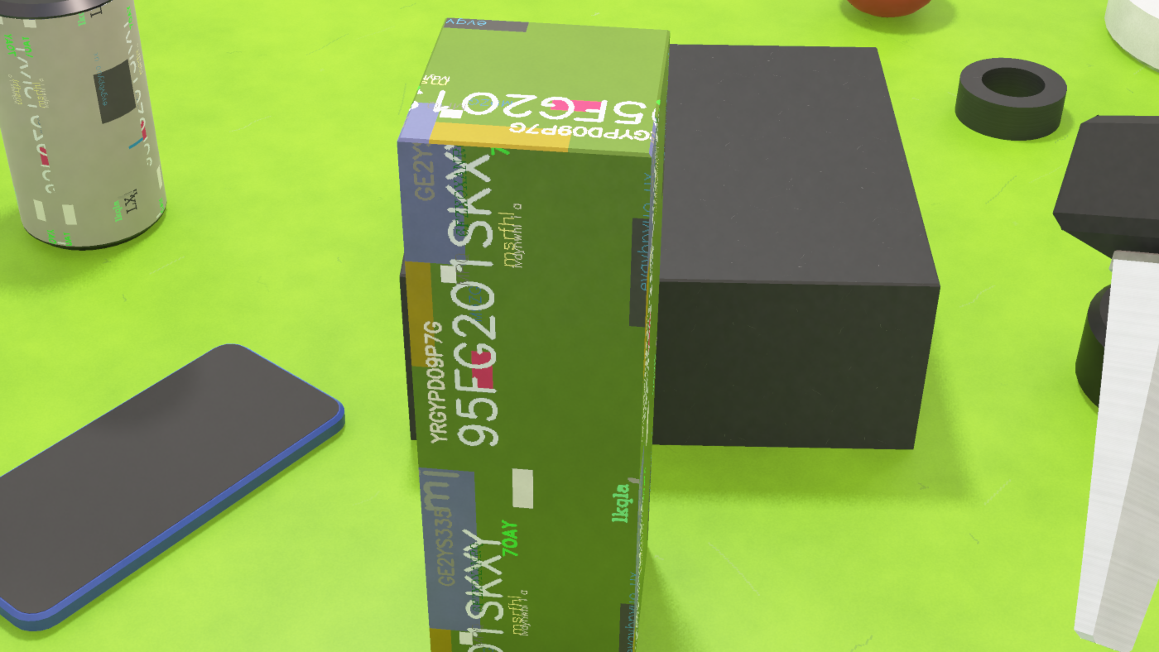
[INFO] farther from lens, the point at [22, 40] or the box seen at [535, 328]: the point at [22, 40]
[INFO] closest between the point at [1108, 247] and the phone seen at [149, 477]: the point at [1108, 247]
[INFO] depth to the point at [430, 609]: 0.534 metres
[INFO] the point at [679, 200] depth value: 0.646 metres
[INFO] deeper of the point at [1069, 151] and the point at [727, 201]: the point at [1069, 151]
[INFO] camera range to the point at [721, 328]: 0.616 metres
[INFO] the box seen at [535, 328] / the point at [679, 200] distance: 0.197 metres
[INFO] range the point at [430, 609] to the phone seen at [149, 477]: 0.146 metres
